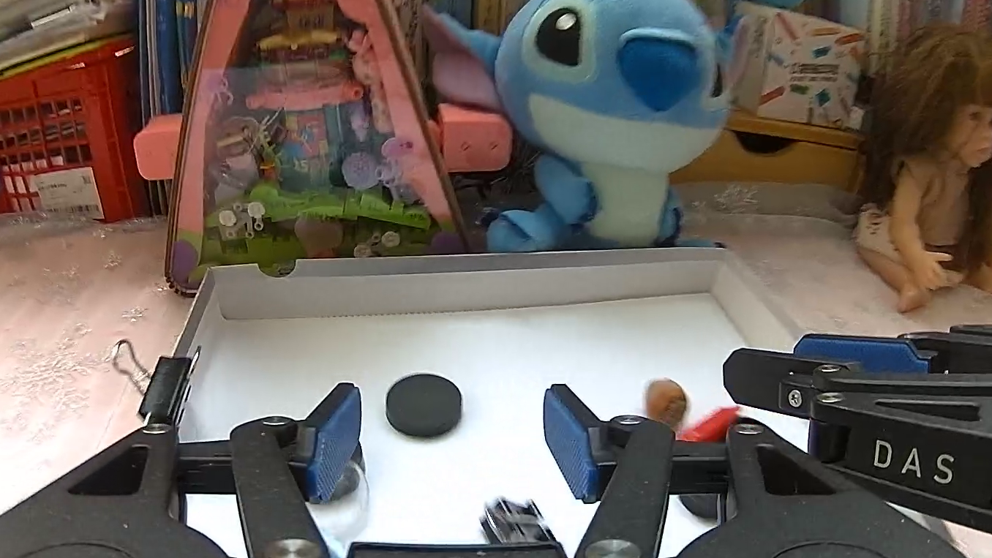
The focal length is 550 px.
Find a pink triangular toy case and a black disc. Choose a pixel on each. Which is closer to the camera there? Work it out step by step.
Pink triangular toy case: at (304, 96), depth ~ 27.1 cm
Black disc: at (423, 404), depth ~ 23.1 cm
Depths: 23.1 < 27.1
Closer: black disc
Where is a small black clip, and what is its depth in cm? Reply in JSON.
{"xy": [516, 522], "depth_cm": 17.5}
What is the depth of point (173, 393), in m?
0.189
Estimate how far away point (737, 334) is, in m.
0.288
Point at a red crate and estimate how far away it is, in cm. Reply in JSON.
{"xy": [20, 140], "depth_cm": 31.8}
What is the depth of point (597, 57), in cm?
26.1
